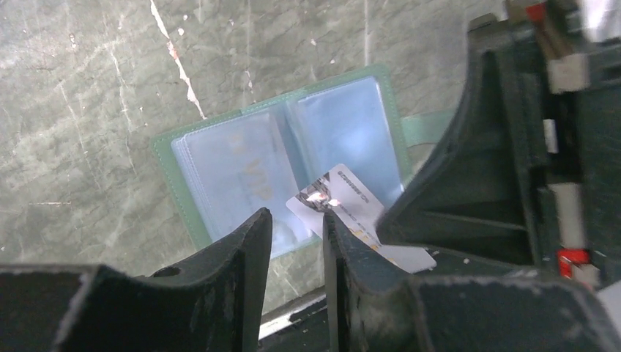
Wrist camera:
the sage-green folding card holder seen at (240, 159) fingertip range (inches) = 3
